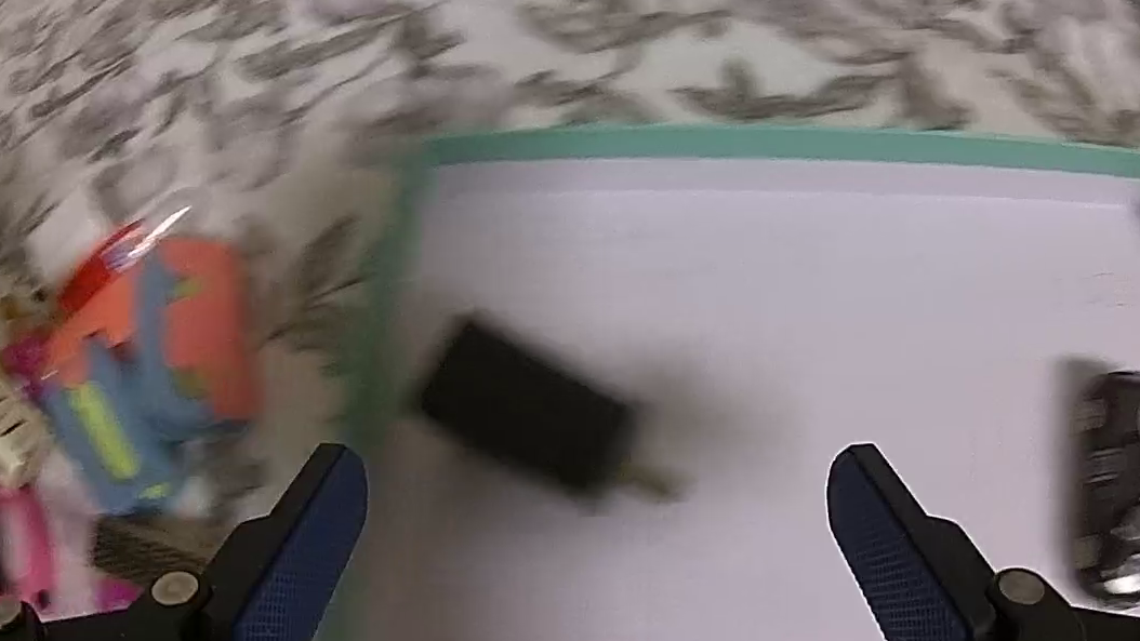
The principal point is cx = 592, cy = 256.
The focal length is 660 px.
Q1. Using a camera-centered coordinate system with x right, y down, z forward, where is the black plug, in inches?
A1. (-0.6, 1.2, 5.8)

Q2. Compute the position of the dark key fob relative to the camera in inches. Axis convention: x right, y down, z forward.
A2. (5.8, 2.2, 5.1)

